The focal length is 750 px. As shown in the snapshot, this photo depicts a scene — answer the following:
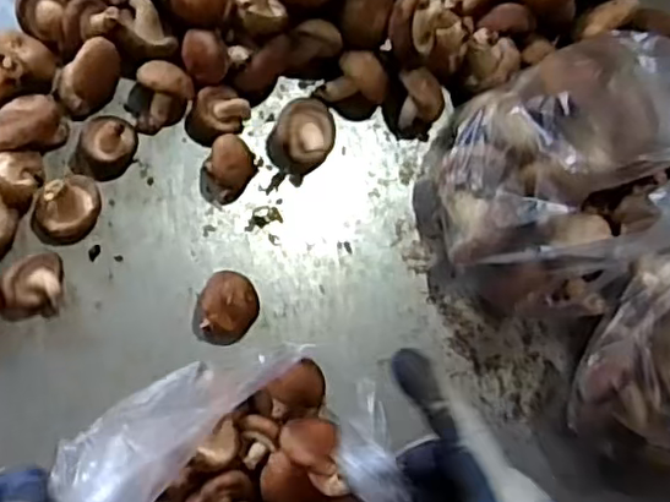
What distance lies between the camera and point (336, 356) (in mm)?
543

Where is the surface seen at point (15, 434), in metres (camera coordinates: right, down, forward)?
(-0.221, 0.127, 0.485)

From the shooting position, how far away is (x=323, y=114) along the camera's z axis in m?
0.562

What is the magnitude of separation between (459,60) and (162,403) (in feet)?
1.110

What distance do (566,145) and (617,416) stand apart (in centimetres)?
17.9

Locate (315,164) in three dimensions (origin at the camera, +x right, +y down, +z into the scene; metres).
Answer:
(-0.017, -0.063, 0.562)

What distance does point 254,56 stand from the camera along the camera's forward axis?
1.774ft

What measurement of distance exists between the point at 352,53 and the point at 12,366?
32.9 cm

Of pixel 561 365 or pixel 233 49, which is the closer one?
pixel 233 49

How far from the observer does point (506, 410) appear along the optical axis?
1.878 ft

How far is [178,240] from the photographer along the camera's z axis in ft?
1.772

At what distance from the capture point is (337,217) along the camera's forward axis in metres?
0.572

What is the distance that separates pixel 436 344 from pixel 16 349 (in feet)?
1.002

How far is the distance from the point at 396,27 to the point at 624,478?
36.6 centimetres

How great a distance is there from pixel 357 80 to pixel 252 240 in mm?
138

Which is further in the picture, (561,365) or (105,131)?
(561,365)

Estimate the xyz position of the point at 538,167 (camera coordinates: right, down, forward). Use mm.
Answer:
(125, -51, 504)

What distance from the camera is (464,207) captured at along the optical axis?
54.5cm

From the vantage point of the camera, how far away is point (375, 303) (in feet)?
1.854

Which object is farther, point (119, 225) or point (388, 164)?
point (388, 164)

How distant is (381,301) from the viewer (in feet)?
1.858
